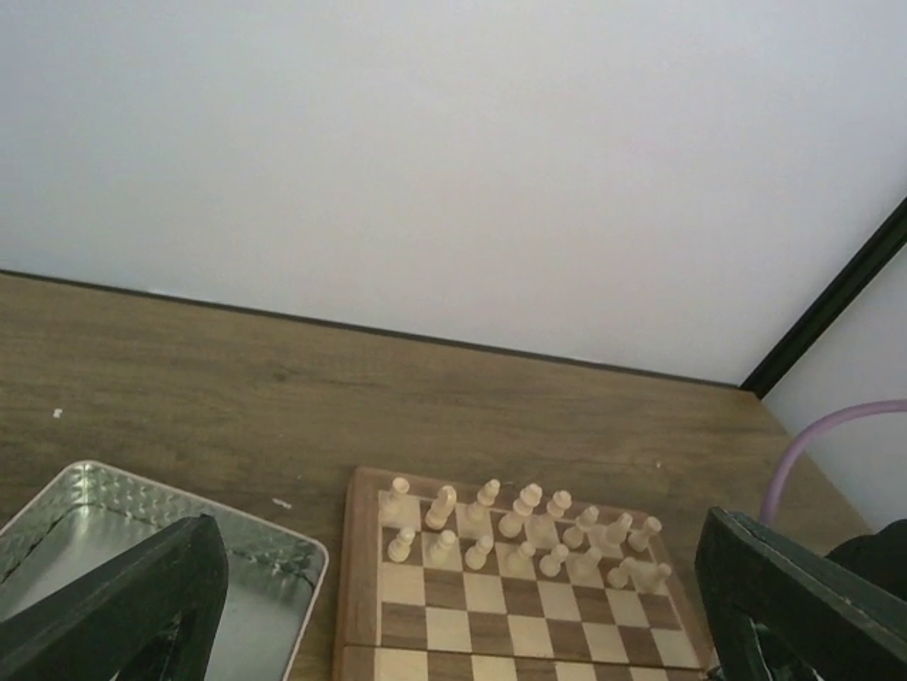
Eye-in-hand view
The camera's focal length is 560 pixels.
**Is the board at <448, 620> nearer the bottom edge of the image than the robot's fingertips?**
yes

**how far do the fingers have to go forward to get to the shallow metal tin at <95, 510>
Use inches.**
8.3

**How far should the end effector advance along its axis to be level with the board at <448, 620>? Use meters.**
0.189

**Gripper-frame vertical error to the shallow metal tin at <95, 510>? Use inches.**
7.1 down

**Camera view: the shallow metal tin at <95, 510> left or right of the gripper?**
left

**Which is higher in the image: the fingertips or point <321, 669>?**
the fingertips

